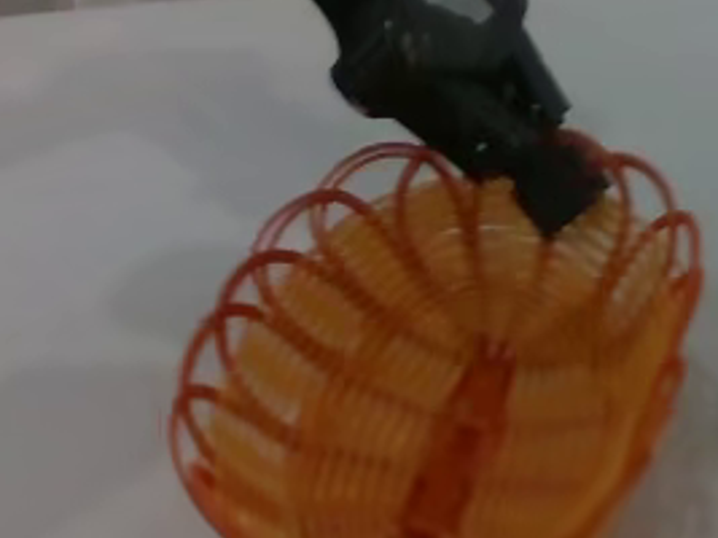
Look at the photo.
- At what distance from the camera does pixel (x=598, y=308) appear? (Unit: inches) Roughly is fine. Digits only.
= 18
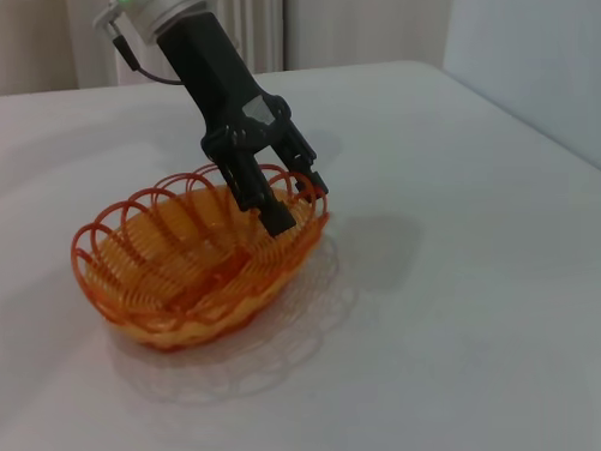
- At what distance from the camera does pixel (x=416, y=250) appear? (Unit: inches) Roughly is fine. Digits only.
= 19
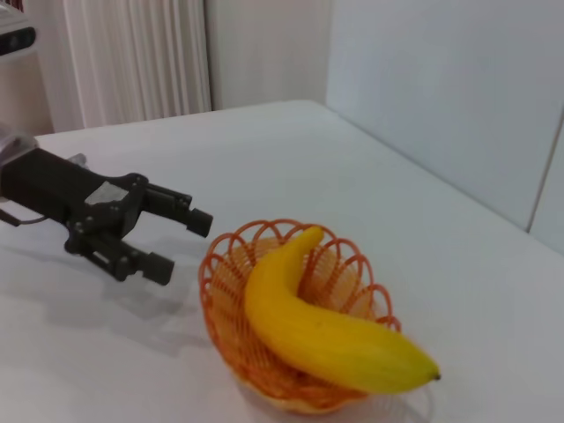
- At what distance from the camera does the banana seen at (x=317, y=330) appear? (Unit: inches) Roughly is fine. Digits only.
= 12
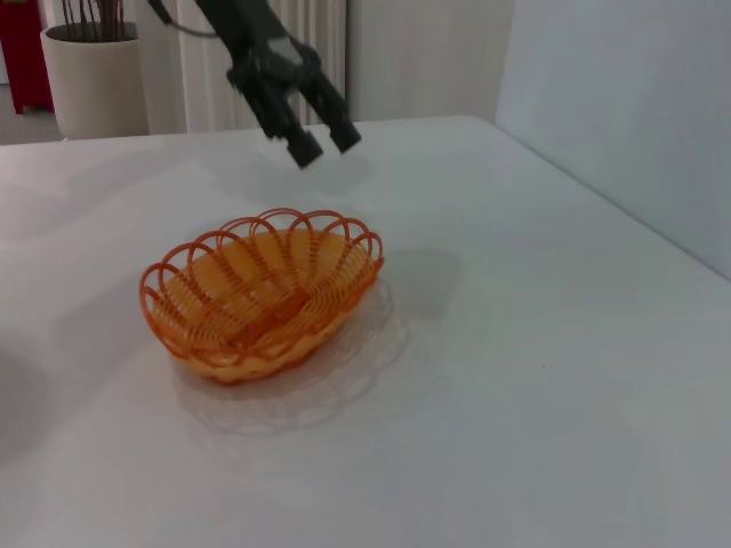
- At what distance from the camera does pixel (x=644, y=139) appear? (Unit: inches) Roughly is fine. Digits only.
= 24
